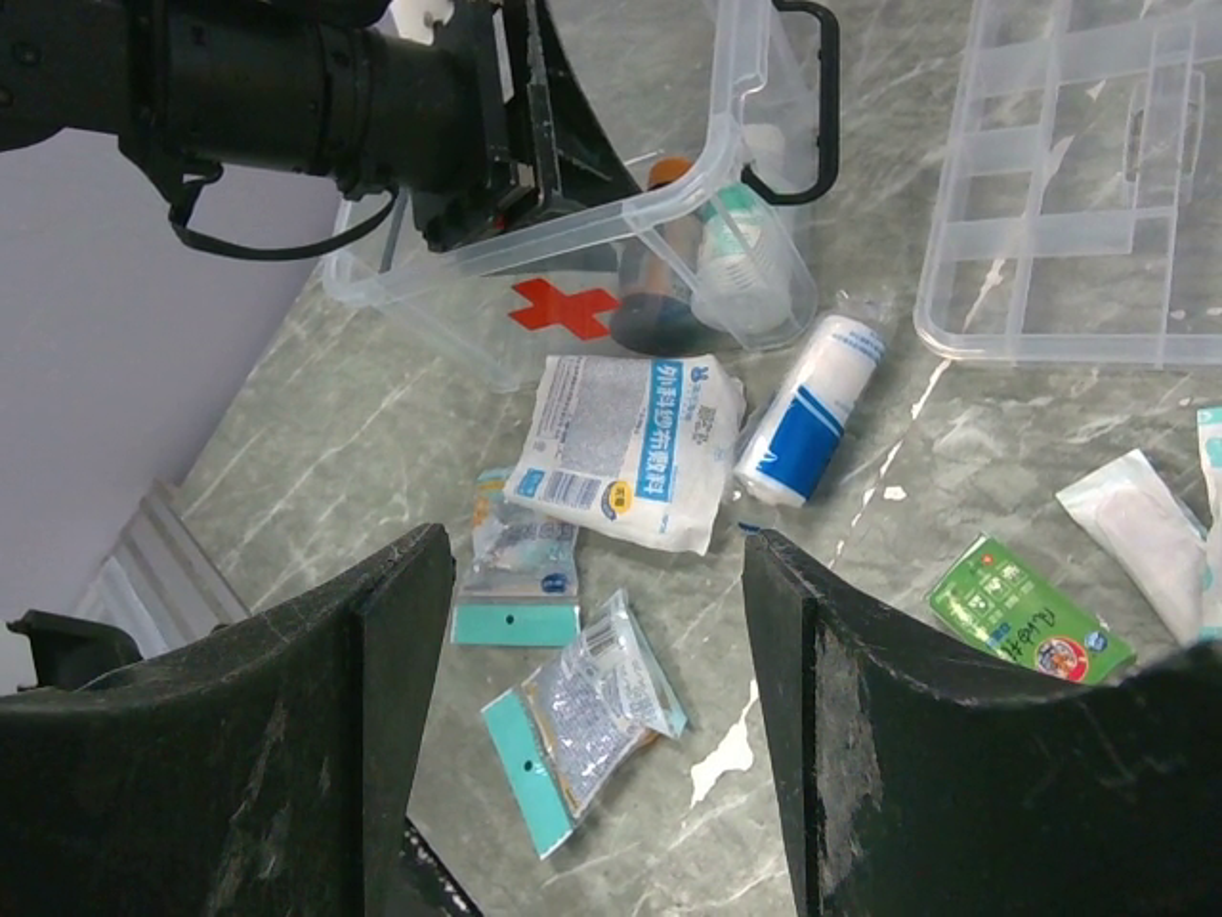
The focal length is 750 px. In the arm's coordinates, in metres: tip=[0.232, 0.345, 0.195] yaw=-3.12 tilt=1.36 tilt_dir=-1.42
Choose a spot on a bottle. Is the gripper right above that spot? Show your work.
Bottle: pixel (791, 447)
Going straight down, the gripper lands at: (866, 669)
Error right in the image ≈ -0.011 m
Error up in the image ≈ 0.086 m
Image right, in the arm's axes = (cos(yaw), sin(yaw)) = (cos(-3.12), sin(-3.12)) = (-1.000, -0.022)
Image up, in the arm's axes = (-sin(yaw), cos(yaw)) = (0.022, -1.000)
Move = error right * image right + error up * image up = -0.011 * (-1.000, -0.022) + 0.086 * (0.022, -1.000) = (0.013, -0.086) m
Target = tip + move = (0.232, 0.345) + (0.013, -0.086) = (0.245, 0.259) m
Length of the move = sqrt(0.013^2 + (-0.086)^2) = 0.087 m
Lined up (within 0.02 m)? 0.087 >= 0.02, so no
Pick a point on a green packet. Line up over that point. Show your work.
Green packet: pixel (990, 600)
Going straight down, the gripper lands at: (866, 669)
Error right in the image ≈ 0.050 m
Error up in the image ≈ 0.017 m
Image right, in the arm's axes = (cos(yaw), sin(yaw)) = (cos(-3.12), sin(-3.12)) = (-1.000, -0.022)
Image up, in the arm's axes = (-sin(yaw), cos(yaw)) = (0.022, -1.000)
Move = error right * image right + error up * image up = 0.050 * (-1.000, -0.022) + 0.017 * (0.022, -1.000) = (-0.050, -0.018) m
Target = tip + move = (0.232, 0.345) + (-0.050, -0.018) = (0.182, 0.327) m
Length of the move = sqrt((-0.050)^2 + (-0.018)^2) = 0.053 m
Lined up to begin with (within 0.02 m)? 0.053 >= 0.02, so no
